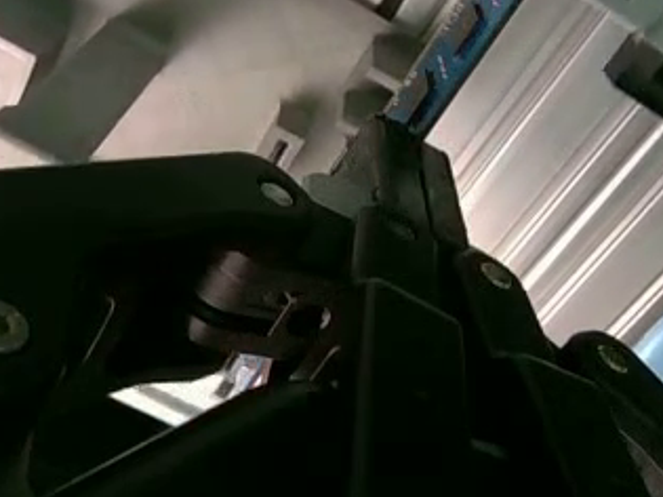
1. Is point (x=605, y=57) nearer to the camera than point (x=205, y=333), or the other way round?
Point (x=205, y=333)
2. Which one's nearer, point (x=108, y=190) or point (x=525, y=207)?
Point (x=108, y=190)
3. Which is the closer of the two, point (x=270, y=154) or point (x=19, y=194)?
Point (x=19, y=194)
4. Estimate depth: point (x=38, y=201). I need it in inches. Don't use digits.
Four inches
